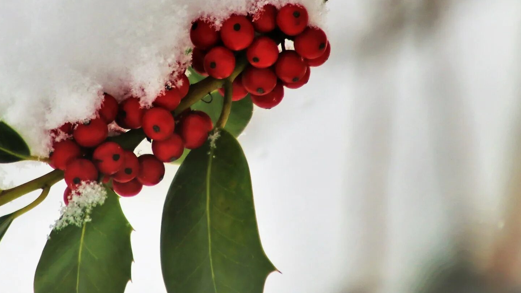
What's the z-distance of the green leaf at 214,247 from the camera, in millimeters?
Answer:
Close to 193 millimeters.
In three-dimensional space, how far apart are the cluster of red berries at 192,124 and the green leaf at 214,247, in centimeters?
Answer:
Approximately 3.0 centimeters.
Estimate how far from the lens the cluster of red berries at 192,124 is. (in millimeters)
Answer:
I'd say 193 millimeters.
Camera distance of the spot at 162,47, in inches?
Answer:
It's roughly 7.3 inches from the lens.
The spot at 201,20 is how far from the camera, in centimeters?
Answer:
Close to 18.9 centimeters.
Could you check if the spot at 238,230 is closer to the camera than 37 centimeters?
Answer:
yes
